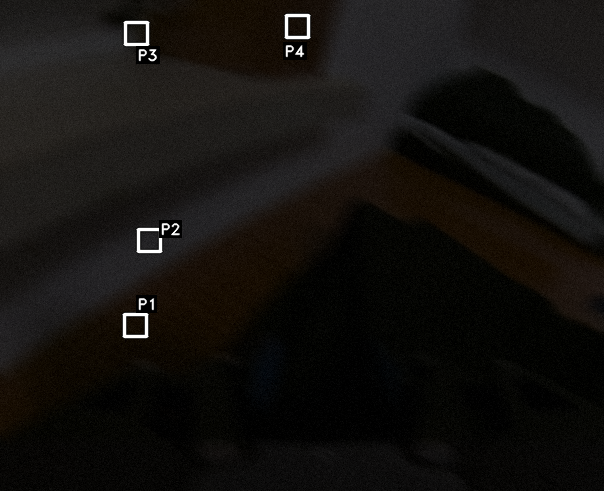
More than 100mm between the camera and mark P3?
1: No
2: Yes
2
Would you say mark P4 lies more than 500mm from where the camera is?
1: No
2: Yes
1
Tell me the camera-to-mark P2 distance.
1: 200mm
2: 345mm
1
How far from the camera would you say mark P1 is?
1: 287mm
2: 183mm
2
